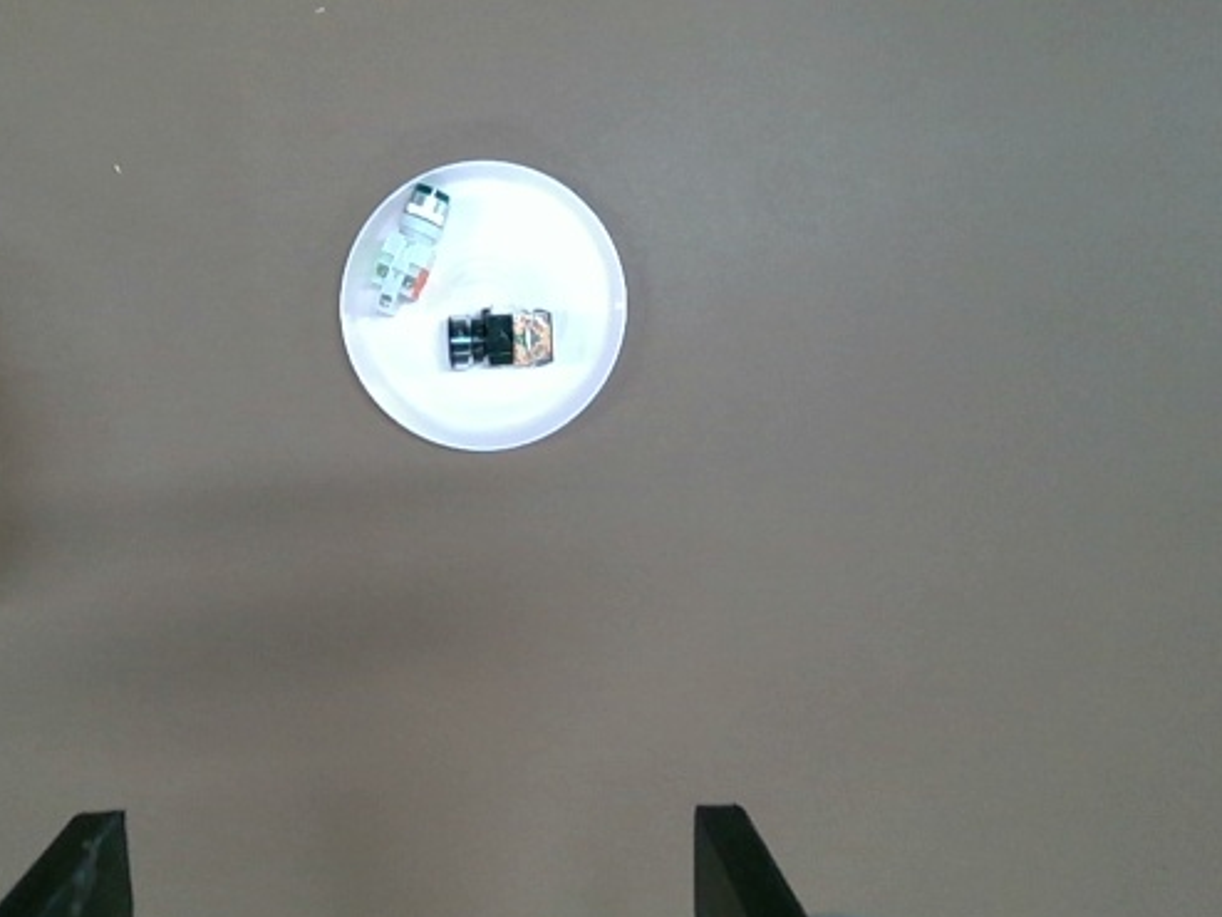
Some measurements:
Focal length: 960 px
width of the plate (inches)?

approximately 7.2 inches

Along the viewing direction, how far away is the plate (inches)?

approximately 24.5 inches

